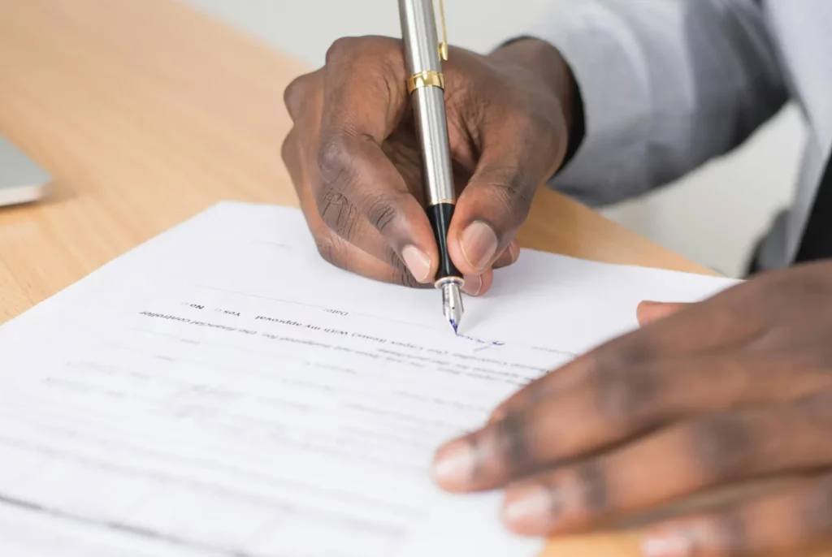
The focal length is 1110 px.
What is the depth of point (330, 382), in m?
0.28
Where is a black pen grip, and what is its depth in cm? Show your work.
Position in the image: (441, 238)
Opposite edges: (439, 203), (447, 276)
Apparent size = √((447 − 439)² + (276 − 203)²) = 73 px
Physical size ≈ 2.1 cm
Distance from the camera = focal length × physical size ÷ apparent size = 1110 × 2.1 ÷ 73 = 31.9 cm
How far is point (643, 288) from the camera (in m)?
0.33
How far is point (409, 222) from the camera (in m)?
0.31
